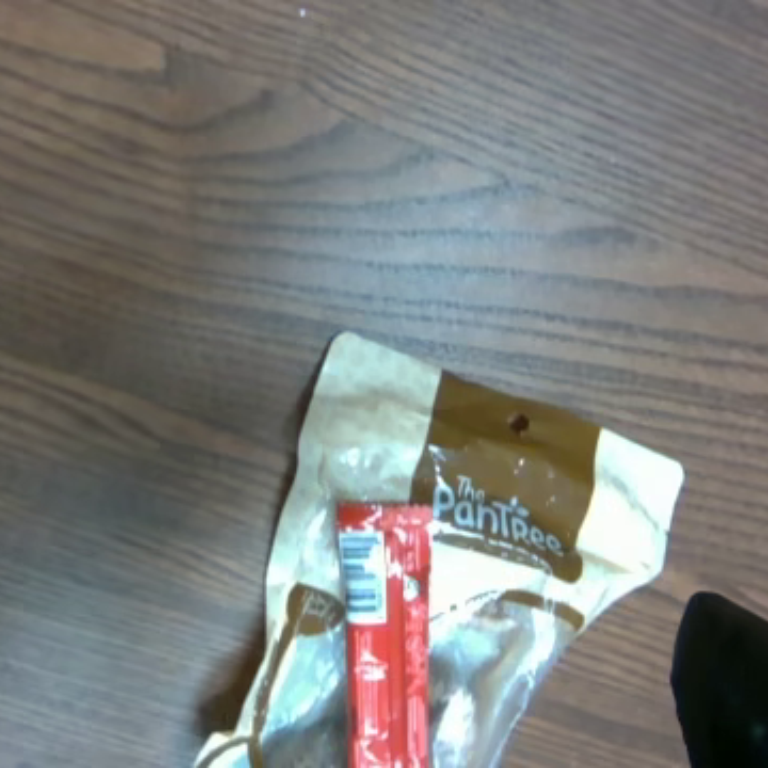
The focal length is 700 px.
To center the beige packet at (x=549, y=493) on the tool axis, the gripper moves 4 inches to the right and 3 inches down.
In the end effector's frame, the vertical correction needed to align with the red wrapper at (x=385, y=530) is 3 inches down.
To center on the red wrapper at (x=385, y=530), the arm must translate right.
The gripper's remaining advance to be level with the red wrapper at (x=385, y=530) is 5 inches.
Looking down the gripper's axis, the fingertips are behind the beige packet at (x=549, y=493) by 6 inches.
